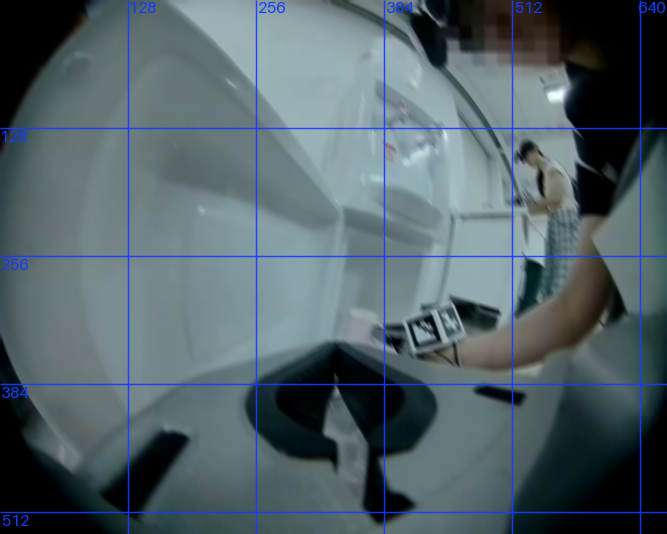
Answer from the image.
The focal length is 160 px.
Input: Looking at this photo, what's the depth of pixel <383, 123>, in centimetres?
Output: approx. 28.0 centimeters
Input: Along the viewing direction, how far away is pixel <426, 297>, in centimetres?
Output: approx. 93.9 centimeters
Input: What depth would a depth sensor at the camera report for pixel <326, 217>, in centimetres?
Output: approx. 23.0 centimeters
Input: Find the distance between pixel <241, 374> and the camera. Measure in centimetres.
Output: approx. 6.3 centimeters
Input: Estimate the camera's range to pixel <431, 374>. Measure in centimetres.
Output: approx. 6.1 centimeters
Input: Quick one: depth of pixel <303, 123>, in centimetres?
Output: approx. 51.7 centimeters
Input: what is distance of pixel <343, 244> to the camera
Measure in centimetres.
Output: approx. 27.4 centimeters
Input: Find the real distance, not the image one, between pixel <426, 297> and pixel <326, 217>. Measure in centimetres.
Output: approx. 98.8 centimeters
